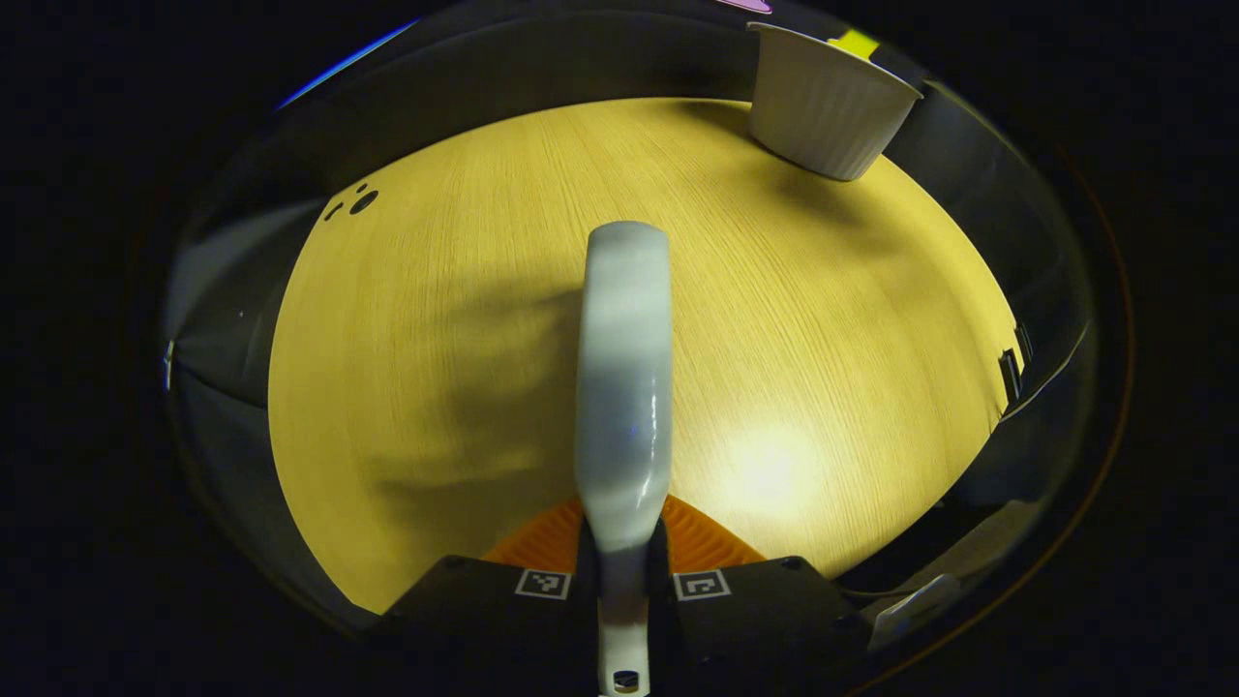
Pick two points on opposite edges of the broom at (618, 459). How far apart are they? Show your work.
Real size ≈ 3.4 cm
Opposite edges: (575, 459), (671, 459)
Size in the image = 671 - 575 = 96 px
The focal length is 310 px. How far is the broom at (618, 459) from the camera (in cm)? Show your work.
Depth = focal length · real size / size in the image = 310 · 3.4 / 96 = 11.0 cm
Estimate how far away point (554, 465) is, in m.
0.171
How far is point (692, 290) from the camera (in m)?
0.201
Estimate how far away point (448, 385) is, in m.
0.186
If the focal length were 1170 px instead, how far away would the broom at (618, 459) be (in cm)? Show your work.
Depth = focal length · real size / size in the image = 1170 · 3.4 / 96 = 41.4 cm
